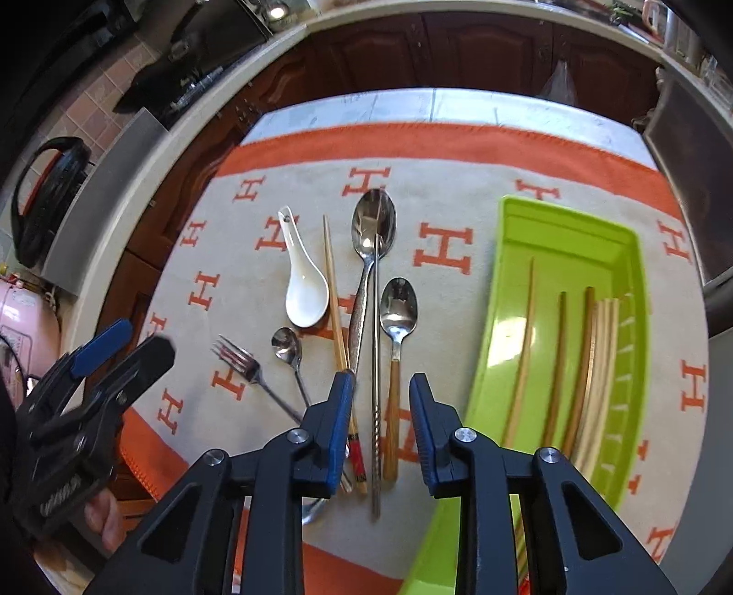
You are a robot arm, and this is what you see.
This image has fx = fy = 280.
For this image, is the camera closer to the surface at (x=336, y=141) or not, when compared with the surface at (x=450, y=212)? True or false? false
Tell me how far into the scene the surface at (x=146, y=417) sits, measured from the camera. I need it in inches. Leave out the unit. 9.8
Give the range difference of the surface at (x=309, y=357) relative to the surface at (x=338, y=399). I need it in inches. Leave out the unit. 4.8
Please report the distance between the lens and the surface at (x=420, y=350). I need it in inches. Leave out the unit. 7.9
Guess how far the surface at (x=369, y=95) is from the lens. I need it in inches. Leave out the unit. 13.6
